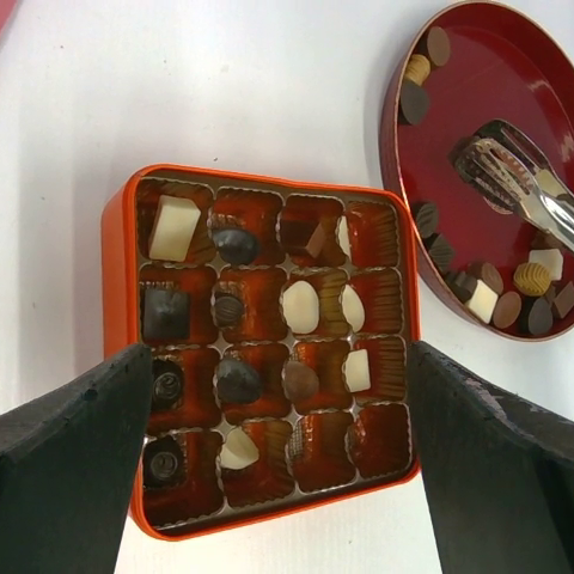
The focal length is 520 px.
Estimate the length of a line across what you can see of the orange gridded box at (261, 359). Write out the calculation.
Real span ~ 18.2 cm
Endpoints: (256, 176), (267, 518)
Span in the image = sqrt((267 - 256)**2 + (518 - 176)**2) = 342 px
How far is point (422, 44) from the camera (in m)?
0.42
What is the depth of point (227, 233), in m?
0.29
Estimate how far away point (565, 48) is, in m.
0.55
